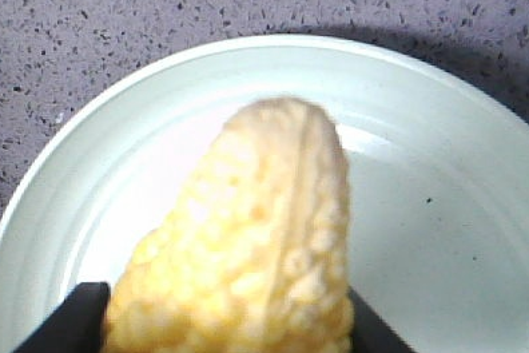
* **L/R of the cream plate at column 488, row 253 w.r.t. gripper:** right
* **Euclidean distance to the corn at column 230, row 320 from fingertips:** 3 cm
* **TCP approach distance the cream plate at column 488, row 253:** 6 cm
